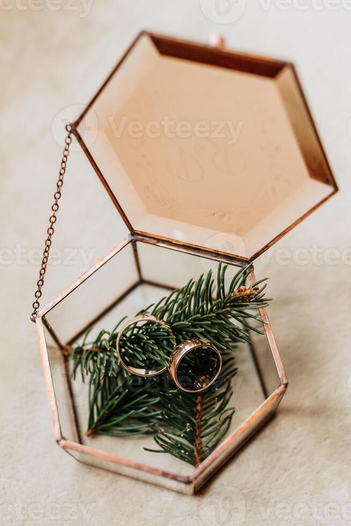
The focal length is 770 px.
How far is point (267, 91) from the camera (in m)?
0.222
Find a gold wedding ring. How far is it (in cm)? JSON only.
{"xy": [137, 369], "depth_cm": 27.2}
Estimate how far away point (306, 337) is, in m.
0.308
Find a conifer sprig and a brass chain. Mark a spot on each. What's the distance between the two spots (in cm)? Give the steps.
Conifer sprig: at (160, 394), depth ~ 27.7 cm
Brass chain: at (51, 222), depth ~ 26.7 cm
Difference across the image ~ 7.2 cm
Depth difference = 27.7 - 26.7 = 1.0 cm
Total distance = sqrt(difference across the image**2 + depth difference**2) = sqrt(7.2**2 + 1.0**2) = 7.3 cm
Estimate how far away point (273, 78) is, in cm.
21.7
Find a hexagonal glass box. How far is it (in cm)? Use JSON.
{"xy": [184, 219], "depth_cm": 26.9}
